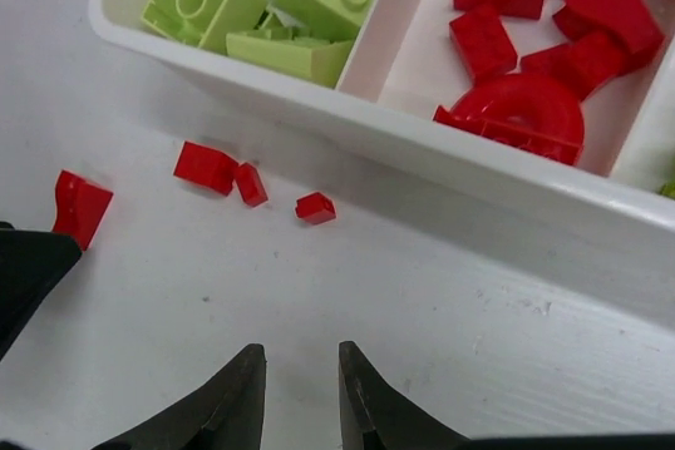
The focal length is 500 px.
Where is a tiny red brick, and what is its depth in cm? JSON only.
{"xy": [314, 209], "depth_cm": 18.9}
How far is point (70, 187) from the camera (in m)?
0.224
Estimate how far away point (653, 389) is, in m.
0.164
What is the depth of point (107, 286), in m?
0.234
